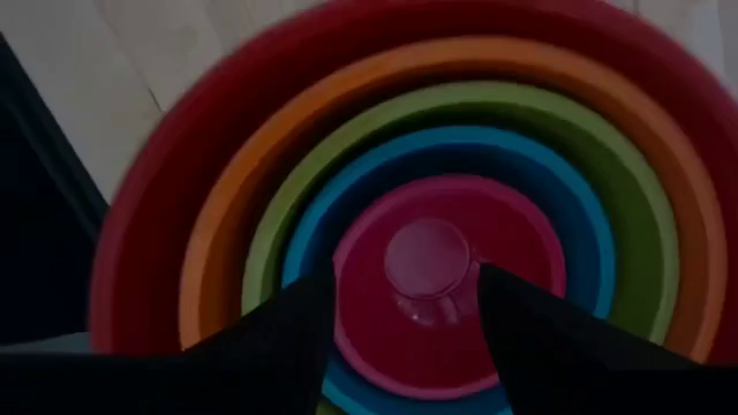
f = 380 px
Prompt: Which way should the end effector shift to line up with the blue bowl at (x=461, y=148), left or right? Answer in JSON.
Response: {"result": "right"}

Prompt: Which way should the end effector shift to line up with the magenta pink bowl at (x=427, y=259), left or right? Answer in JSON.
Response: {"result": "right"}

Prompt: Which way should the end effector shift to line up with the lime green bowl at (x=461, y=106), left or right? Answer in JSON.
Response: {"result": "right"}

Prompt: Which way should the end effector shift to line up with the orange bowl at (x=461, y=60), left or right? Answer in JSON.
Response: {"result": "right"}

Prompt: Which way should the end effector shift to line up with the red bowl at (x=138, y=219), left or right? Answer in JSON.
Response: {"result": "left"}

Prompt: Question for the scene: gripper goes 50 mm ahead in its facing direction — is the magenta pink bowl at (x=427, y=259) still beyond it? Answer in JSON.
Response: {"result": true}

